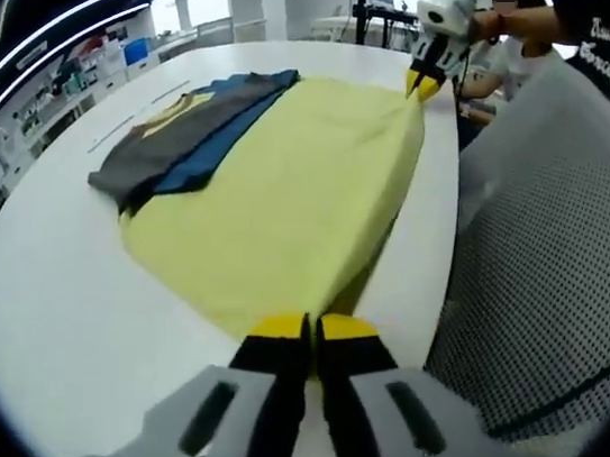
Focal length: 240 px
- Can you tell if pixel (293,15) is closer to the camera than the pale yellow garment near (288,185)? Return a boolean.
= false
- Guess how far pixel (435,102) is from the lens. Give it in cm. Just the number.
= 30
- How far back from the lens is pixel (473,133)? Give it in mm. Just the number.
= 586
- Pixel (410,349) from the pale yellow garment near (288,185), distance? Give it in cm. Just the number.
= 15
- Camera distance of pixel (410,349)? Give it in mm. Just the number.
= 115
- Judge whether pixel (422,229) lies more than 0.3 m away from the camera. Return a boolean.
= false
